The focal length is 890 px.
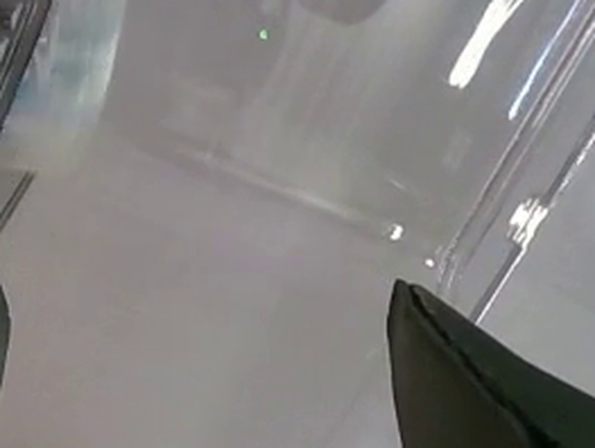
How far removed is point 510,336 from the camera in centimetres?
44.6

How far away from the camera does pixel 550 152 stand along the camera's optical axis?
0.412m

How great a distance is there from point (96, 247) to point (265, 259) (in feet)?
0.253

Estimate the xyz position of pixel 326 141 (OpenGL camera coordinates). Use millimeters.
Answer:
(12, 36, -390)

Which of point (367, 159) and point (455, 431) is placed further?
point (367, 159)

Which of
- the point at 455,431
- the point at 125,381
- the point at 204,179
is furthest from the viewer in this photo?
the point at 125,381

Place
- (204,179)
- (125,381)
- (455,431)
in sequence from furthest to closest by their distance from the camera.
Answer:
(125,381), (204,179), (455,431)

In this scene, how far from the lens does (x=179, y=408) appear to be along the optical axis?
16.93 inches

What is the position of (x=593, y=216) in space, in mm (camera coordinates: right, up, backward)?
(138, 4, -426)

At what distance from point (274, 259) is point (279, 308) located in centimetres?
2.6

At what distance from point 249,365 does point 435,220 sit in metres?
0.111

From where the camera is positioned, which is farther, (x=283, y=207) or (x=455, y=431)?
(x=283, y=207)

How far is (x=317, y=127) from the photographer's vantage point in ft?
1.265

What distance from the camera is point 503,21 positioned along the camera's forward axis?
1.244 feet

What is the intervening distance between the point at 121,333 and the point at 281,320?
0.076m

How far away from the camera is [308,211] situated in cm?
40.2

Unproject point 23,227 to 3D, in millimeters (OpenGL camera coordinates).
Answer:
(-120, -1, -381)

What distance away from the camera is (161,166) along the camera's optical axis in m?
0.382

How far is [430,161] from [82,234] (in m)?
0.159

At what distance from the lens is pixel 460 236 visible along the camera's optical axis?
1.380ft

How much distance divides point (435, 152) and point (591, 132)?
73 millimetres

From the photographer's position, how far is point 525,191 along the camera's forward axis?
417 mm
